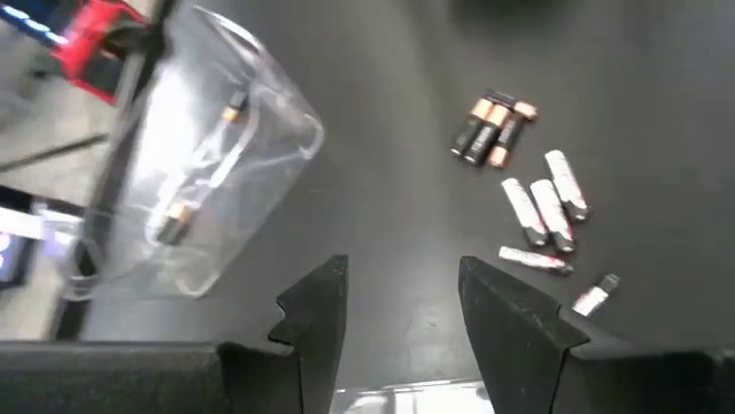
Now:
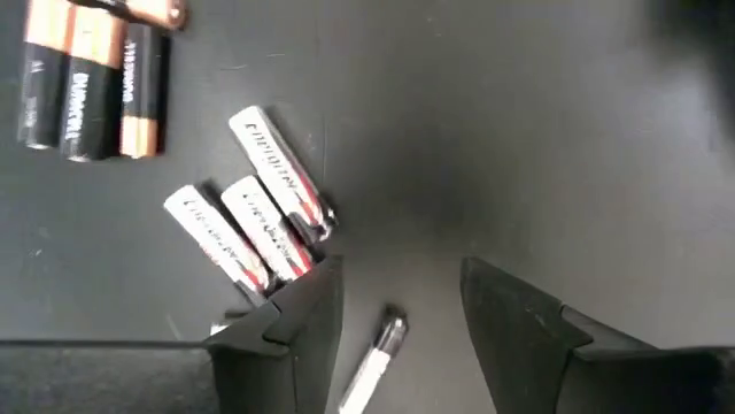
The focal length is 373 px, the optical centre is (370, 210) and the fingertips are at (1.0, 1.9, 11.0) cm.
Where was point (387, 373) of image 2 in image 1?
[603, 304]
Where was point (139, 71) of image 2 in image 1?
[509, 131]
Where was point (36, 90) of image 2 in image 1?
[468, 130]
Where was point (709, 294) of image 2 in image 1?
out of view
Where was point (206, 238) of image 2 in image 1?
[518, 201]
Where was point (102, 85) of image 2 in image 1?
[492, 133]
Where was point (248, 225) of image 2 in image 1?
[540, 202]
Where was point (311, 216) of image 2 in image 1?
[580, 204]
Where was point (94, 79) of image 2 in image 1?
[491, 130]
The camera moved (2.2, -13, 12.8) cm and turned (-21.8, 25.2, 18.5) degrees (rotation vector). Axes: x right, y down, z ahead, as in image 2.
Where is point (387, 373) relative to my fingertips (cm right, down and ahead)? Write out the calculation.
Same point in image 1: (603, 304)
Lens distortion: small
Without the rotation = (603, 304) rotated by (21.8, -25.2, -18.5) degrees = (409, 114)
Shift in y = 114 − 373 = -259 px
Pixels from centre = 114 − 210 = -96 px
Depth = (focal length × move down − pixels from centre × move ahead) ÷ shift = (373 × (-13) − (-96) × 12.8) ÷ (-259) = (-4849 − (-1228.8)) ÷ (-259) = -3620.2 ÷ (-259) = 14.0 cm
Right of the camera = (x − centre x) × depth ÷ focal length = (387 − 370) × 14.0 ÷ 373 = 0.6 cm
Down from the camera = (y − centre y) × depth ÷ focal length = (373 − 210) × 14.0 ÷ 373 = 6.1 cm
From the fingertips = (right, down, depth) − fingertips = (0.6, 6.1, 14.0) − (1.0, 1.9, 11.0) = (-0.4, 4.2, 3.0) cm
Between the fingers? no
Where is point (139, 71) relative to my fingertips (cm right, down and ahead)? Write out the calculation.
Same point in image 1: (509, 131)
Lens distortion: small
Without the rotation = (509, 131) rotated by (21.8, -25.2, -18.5) degrees = (287, -50)
Shift in x = 287 − 139 = 148 px
Pixels from centre = 287 − 370 = -83 px
Depth = (focal length × move right − pixels from centre × move ahead) ÷ shift = (373 × 2.2 − (-83) × 12.8) ÷ 148 = (820.6 − (-1062.4)) ÷ 148 = 1883 ÷ 148 = 12.7 cm
Right of the camera ≈ -8.0 cm
Down from the camera ≈ -4.8 cm
From the fingertips = (right, down, depth) − fingertips = (-8.0, -4.8, 12.7) − (1.0, 1.9, 11.0) = (-9.0, -6.7, 1.7) cm
Between the fingers? no
